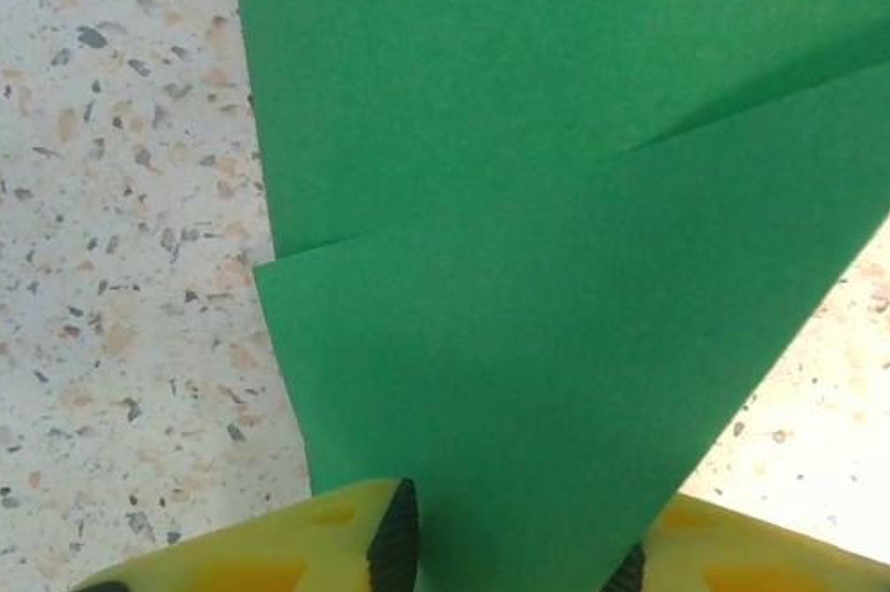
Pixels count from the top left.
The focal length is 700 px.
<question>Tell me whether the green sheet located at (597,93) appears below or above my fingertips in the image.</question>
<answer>Above</answer>
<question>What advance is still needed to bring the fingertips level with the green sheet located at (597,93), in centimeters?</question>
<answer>2.6cm</answer>
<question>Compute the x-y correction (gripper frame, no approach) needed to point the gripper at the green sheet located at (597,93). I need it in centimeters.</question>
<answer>Right: 1.2cm, up: 5.0cm</answer>
